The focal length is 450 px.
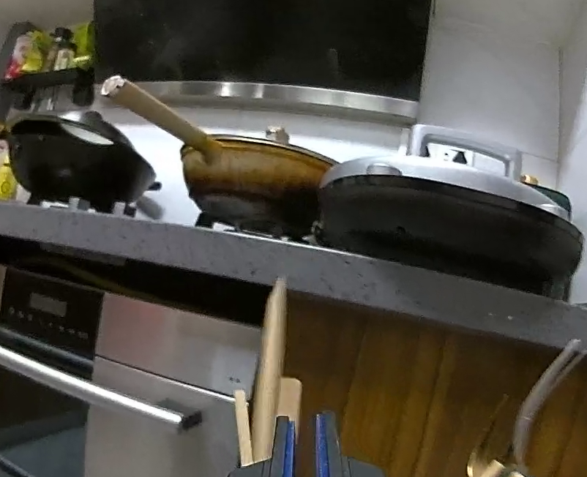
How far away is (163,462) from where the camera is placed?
1.434 ft

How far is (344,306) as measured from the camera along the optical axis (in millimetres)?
421

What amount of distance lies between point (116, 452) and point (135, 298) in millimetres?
182

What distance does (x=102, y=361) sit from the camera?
0.473 metres

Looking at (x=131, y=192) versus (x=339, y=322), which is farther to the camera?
(x=131, y=192)

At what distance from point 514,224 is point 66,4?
143.9 centimetres

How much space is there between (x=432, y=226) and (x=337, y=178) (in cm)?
10.7

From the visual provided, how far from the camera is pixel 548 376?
350 millimetres

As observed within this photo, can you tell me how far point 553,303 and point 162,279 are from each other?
1.450 feet

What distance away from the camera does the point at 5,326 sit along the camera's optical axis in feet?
1.701

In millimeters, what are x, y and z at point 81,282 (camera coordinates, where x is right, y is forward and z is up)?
(-272, 532, -47)

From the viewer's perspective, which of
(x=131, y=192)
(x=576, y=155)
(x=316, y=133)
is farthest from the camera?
(x=316, y=133)

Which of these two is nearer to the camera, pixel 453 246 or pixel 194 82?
pixel 453 246

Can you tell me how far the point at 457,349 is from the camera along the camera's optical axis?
39.2 centimetres

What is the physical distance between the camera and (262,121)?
1.110 m

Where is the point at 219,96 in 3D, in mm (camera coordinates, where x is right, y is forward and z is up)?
(-183, 1087, 360)

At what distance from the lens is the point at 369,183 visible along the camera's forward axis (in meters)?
0.396

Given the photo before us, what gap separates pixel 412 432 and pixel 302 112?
0.863 metres

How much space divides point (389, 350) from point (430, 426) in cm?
8.4

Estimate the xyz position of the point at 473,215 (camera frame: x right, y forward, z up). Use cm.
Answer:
(15.0, 35.8, 2.3)

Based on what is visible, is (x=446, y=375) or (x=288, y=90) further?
(x=288, y=90)

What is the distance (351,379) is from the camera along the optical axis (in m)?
0.410

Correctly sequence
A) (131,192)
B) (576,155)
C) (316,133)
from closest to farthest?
(576,155)
(131,192)
(316,133)
